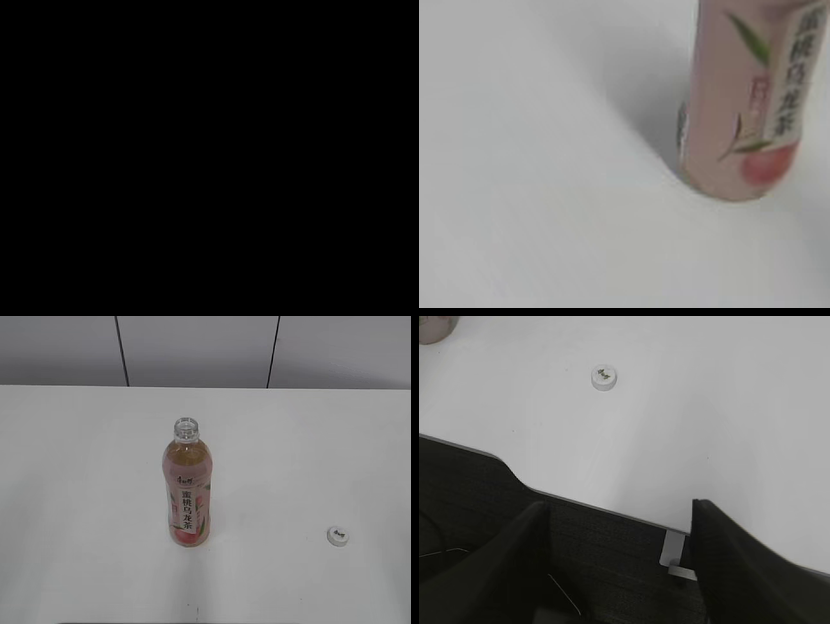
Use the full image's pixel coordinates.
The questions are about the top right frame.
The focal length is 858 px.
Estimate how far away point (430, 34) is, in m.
0.485
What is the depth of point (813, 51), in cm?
34.3
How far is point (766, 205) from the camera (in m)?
0.414
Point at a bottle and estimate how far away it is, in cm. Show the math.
Position in the image: (764, 34)
Endpoints: (695, 22), (826, 33)
Apparent size = sqrt((826 - 695)^2 + (33 - 22)^2) = 131 px
Real size: about 5.1 cm
Distance from the camera = focal length * real size / apparent size = 858 * 5.1 / 131 = 33.4 cm
